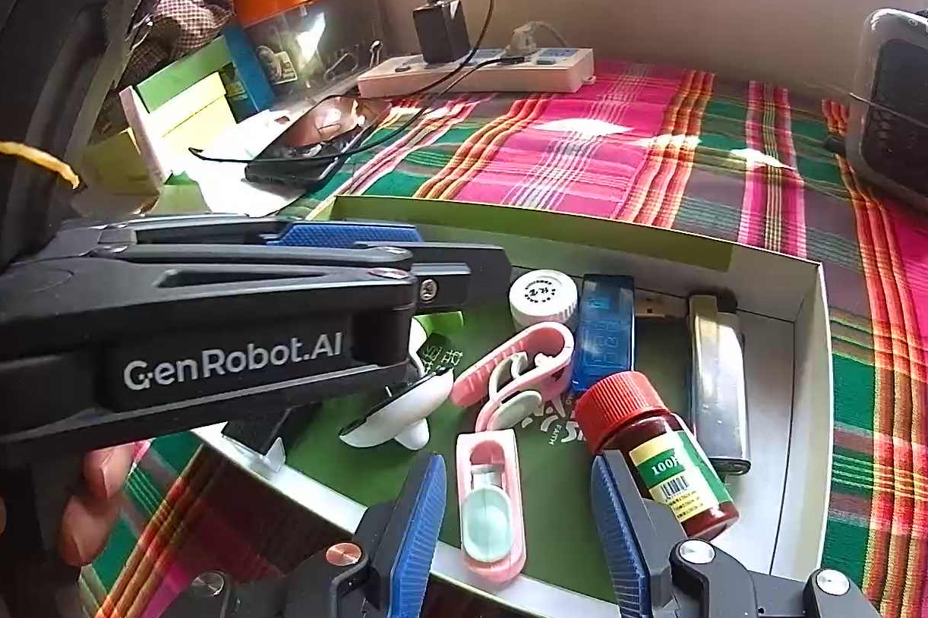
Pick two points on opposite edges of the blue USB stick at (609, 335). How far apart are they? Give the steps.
Physical size ≈ 2.1 cm
Edges: (576, 333), (633, 338)
Apparent size = √((633 − 576)² + (338 − 333)²) = 57 px
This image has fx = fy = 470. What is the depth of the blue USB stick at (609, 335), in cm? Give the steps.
Distance = focal length × physical size / apparent size = 470 × 2.1 / 57 = 17.3 cm
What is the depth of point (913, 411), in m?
0.144
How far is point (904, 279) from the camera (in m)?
0.191
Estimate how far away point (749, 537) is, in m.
0.130
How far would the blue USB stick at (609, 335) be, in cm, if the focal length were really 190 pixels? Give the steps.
Distance = focal length × physical size / apparent size = 190 × 2.1 / 57 = 7.0 cm
